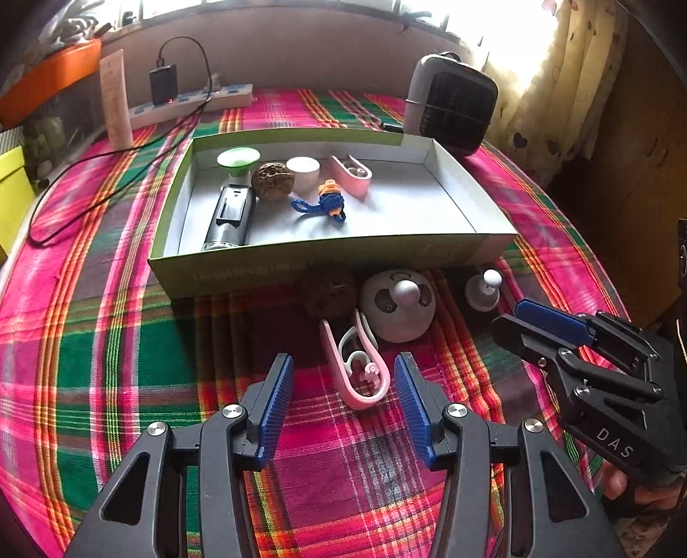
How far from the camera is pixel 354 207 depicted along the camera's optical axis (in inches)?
7.99

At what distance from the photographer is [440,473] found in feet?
0.328

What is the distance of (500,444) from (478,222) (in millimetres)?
195

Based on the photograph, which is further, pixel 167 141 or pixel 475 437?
pixel 167 141

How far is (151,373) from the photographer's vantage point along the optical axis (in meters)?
0.106

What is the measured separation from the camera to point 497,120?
1.937 ft

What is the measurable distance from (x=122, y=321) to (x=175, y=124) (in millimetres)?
325

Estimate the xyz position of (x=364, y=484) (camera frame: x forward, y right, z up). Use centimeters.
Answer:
(9.5, 1.0, -9.3)

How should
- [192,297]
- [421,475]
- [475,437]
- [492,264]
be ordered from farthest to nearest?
[492,264], [192,297], [421,475], [475,437]

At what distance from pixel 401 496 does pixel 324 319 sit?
0.097 m

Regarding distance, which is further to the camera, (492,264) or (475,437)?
(492,264)

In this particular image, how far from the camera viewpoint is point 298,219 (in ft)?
0.604

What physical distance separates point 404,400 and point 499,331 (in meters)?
0.073

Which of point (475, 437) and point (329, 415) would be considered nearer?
point (475, 437)

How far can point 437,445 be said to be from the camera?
63mm

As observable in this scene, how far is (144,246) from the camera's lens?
150 millimetres

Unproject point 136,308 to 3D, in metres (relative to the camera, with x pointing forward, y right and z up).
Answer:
(0.124, -0.125, -0.016)

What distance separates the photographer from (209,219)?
0.172 m

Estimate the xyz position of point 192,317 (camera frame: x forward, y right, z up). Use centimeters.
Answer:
(12.9, -8.3, -2.0)

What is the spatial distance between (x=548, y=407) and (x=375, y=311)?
5.64 inches

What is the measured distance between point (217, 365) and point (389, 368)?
89 millimetres

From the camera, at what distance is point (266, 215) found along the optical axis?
182 millimetres

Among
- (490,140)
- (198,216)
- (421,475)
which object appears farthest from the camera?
(490,140)
